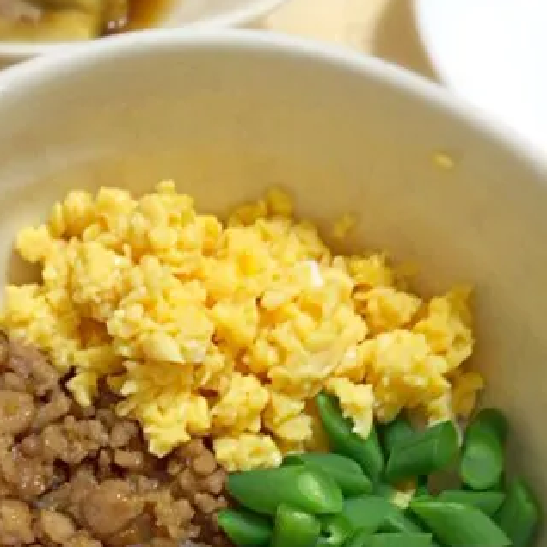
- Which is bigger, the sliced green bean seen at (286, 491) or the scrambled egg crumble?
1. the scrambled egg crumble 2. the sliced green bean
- 1
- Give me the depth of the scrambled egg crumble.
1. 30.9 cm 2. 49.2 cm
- 1
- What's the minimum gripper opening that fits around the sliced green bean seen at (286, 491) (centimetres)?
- 0.9 cm
